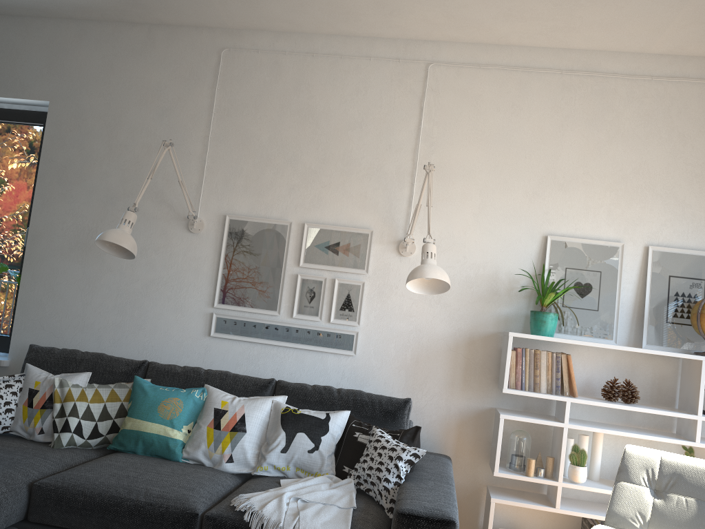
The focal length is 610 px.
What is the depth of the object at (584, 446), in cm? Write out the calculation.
Edges: (586, 434), (587, 464)
Physical span ≈ 14.7 cm
Span in the image = √((587 − 586)² + (464 − 434)²) = 30 px
Distance = focal length × physical span ÷ span in the image = 610 × 14.7 ÷ 30 = 298.9 cm
